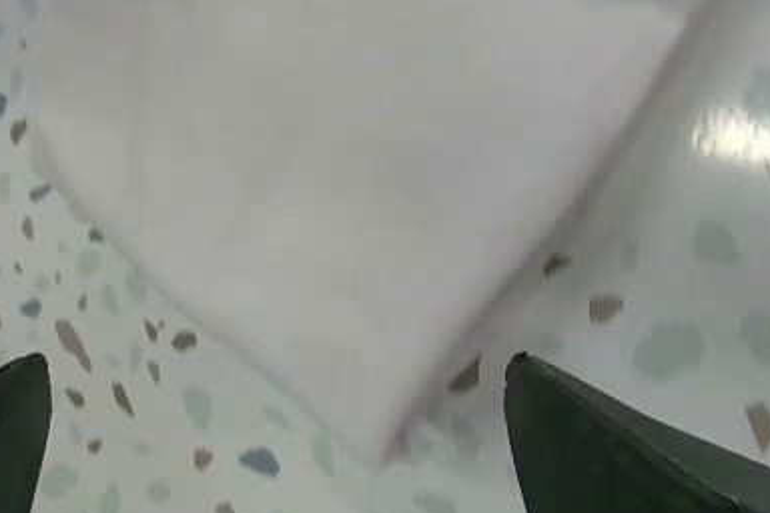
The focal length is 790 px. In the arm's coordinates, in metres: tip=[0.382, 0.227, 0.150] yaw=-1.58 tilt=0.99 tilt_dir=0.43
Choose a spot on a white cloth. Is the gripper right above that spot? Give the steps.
White cloth: pixel (361, 23)
Spot straight below the gripper: (489, 331)
Offset right in the image ≈ -0.046 m
Offset up in the image ≈ 0.107 m
Image right, in the arm's axes = (cos(yaw), sin(yaw)) = (cos(-1.58), sin(-1.58)) = (-0.009, -1.000)
Image up, in the arm's axes = (-sin(yaw), cos(yaw)) = (1.000, -0.009)
Move = offset right × image right + offset up × image up = -0.046 × (-0.009, -1.000) + 0.107 × (1.000, -0.009) = (0.107, 0.045) m
New position = tip + move = (0.382, 0.227) + (0.107, 0.045) = (0.489, 0.272) m
Distance to move = √(0.107² + 0.045²) = 0.116 m
Lined up (within 0.02 m)? 0.116 ≥ 0.02, so no
